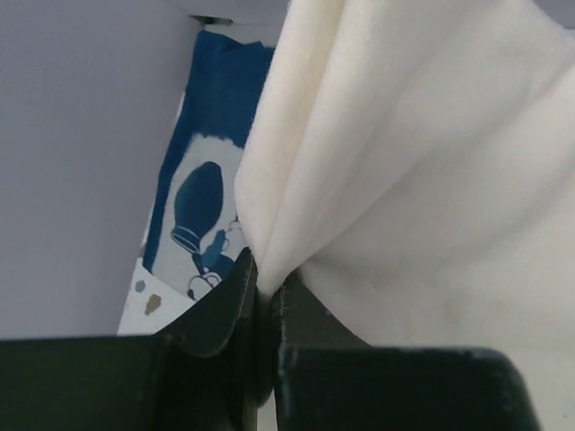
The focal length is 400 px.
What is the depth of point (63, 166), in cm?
33.7
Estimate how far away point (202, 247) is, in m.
0.308
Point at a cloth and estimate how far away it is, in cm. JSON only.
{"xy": [196, 241], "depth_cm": 31.5}
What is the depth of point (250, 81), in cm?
30.4
